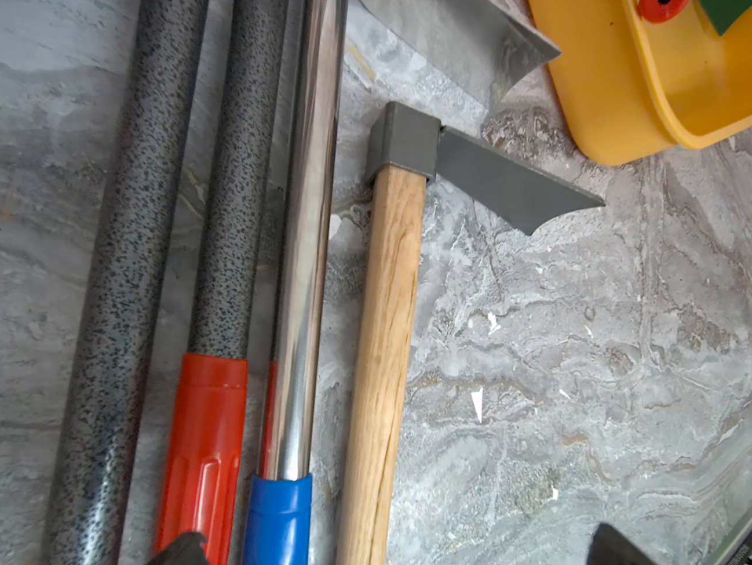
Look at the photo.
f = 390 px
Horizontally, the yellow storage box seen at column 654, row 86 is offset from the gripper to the right.
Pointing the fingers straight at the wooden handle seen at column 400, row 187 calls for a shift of 0 cm to the right and 6 cm up.
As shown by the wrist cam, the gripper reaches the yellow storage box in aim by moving up.
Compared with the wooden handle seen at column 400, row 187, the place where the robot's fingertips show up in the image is lower.
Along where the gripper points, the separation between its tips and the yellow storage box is 20 cm.
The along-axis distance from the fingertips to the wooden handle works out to 14 cm.
